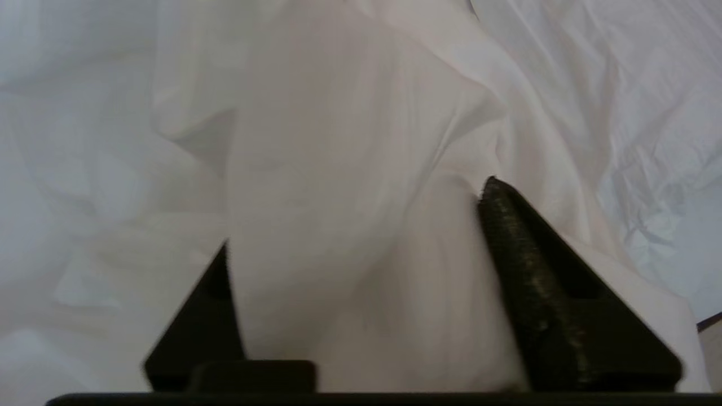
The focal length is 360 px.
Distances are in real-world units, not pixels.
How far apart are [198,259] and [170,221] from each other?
40mm

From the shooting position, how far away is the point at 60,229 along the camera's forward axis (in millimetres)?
302

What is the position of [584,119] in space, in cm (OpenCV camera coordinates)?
(22.0, -8.4, 35.8)

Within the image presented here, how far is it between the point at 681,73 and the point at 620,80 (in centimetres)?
5.0

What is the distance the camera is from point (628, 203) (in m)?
0.35

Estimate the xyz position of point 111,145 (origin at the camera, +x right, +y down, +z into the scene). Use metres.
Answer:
(-0.212, -0.050, 0.307)

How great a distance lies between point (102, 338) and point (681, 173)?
0.53 meters

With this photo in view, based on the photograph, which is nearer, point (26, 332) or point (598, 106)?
point (26, 332)

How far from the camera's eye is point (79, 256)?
296 millimetres

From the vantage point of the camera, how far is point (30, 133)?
314 millimetres

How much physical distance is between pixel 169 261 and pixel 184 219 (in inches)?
1.38

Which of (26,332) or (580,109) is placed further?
(580,109)

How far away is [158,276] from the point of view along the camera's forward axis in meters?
0.29

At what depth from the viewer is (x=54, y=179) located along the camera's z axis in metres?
0.31

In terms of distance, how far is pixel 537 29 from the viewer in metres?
0.38

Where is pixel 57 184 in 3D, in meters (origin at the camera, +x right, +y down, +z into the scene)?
(-0.258, -0.017, 0.307)

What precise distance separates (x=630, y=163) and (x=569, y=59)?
4.60 inches

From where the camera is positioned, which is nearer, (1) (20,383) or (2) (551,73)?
(1) (20,383)

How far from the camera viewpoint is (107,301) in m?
0.29

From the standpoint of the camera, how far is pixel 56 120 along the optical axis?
0.31 meters

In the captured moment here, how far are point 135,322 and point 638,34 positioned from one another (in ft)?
1.65
